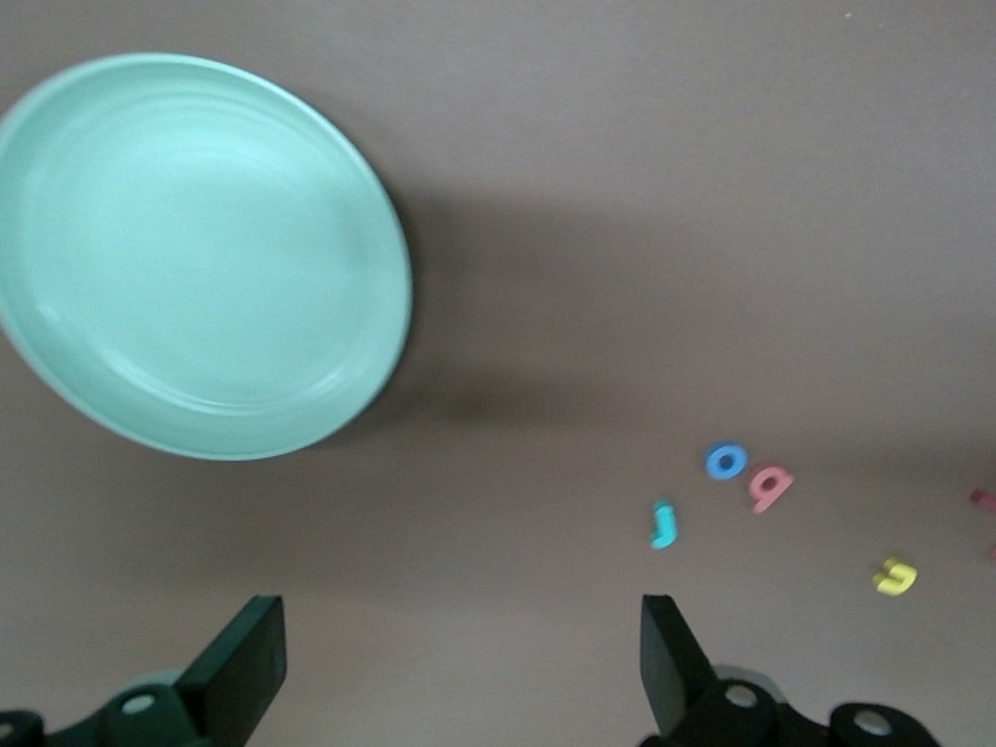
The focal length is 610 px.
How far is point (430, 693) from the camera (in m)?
0.447
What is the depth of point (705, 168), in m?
0.315
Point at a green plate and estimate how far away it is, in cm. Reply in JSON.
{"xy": [206, 273], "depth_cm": 31.1}
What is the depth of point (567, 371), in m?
0.353
